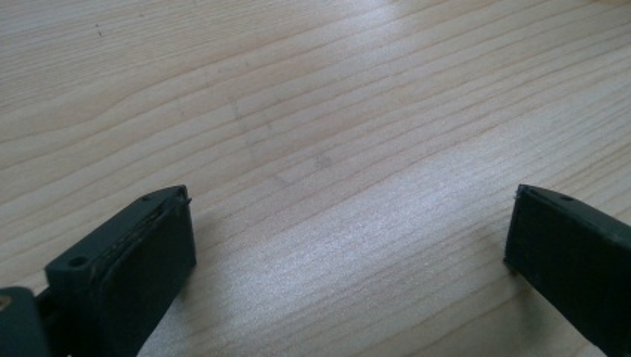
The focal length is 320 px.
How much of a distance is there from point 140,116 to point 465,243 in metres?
0.121

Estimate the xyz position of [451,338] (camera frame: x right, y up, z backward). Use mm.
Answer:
(37, -43, -87)

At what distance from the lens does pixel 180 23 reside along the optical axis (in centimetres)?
14.2

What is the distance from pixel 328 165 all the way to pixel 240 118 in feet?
0.124

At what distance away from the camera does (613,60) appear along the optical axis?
0.426ft

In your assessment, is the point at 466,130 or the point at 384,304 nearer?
the point at 384,304

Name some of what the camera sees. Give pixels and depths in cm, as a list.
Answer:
- desk [313,112]: 12.0 cm

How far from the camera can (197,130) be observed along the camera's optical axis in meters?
0.118

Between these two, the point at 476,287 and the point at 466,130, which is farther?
the point at 466,130

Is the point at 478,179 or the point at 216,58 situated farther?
the point at 216,58

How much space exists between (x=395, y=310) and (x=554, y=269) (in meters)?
0.040

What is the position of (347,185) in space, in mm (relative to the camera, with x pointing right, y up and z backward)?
(10, -2, -107)

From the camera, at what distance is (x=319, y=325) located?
0.089 meters

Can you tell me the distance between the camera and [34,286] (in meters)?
0.095

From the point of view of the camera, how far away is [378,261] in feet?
0.316

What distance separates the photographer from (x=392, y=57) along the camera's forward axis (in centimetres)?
13.2

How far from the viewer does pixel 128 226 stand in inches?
2.50

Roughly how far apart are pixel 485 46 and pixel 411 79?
3.8 centimetres
